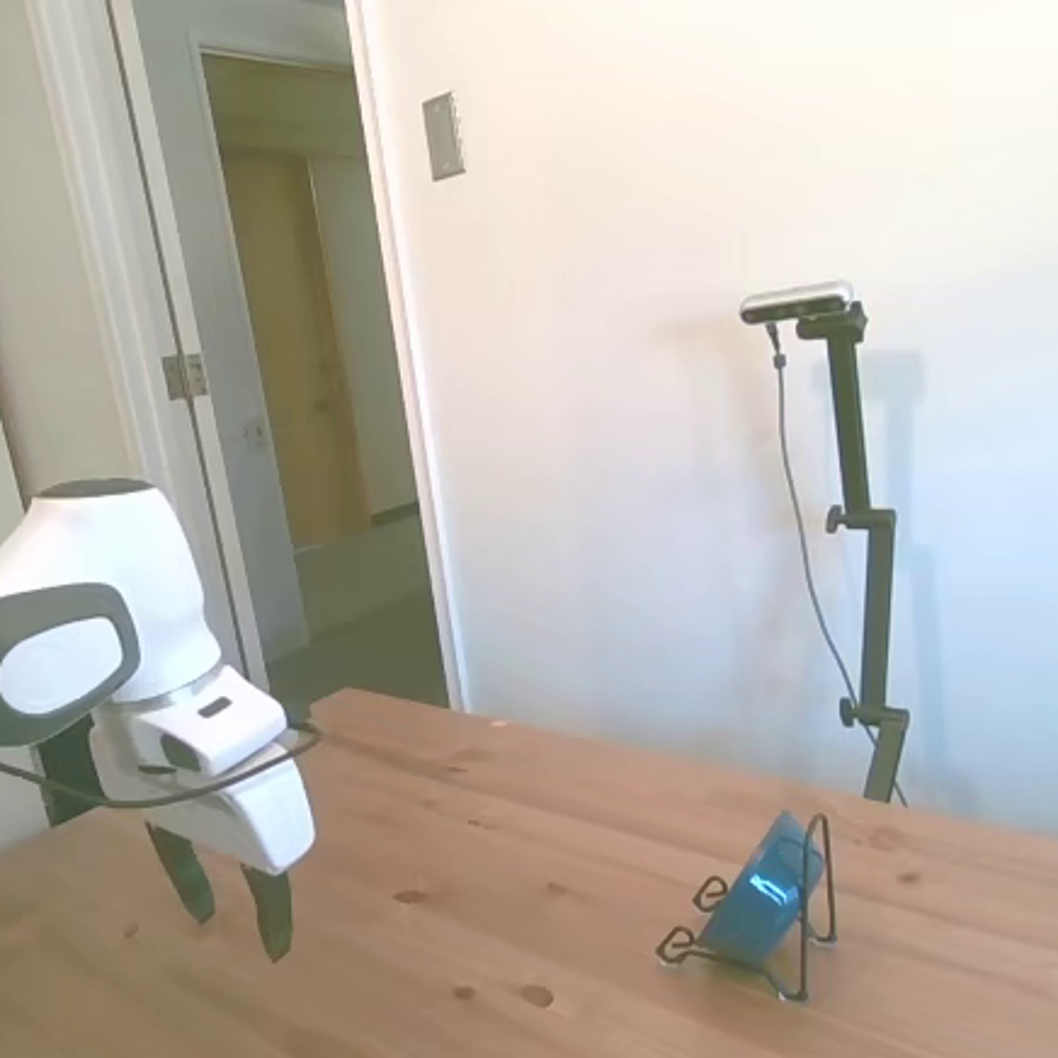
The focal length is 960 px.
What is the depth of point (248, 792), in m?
0.585
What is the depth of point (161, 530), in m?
0.582
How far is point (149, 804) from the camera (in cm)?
67.9
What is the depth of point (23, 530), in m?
0.554
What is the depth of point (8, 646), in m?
0.502
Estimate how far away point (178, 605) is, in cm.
59.1
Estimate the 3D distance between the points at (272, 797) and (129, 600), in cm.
14.9
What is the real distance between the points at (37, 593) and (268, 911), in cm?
27.3
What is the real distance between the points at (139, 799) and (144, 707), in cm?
12.5
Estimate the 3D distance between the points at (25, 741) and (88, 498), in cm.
14.1
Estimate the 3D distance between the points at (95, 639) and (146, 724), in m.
0.079
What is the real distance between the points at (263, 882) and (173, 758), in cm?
11.4
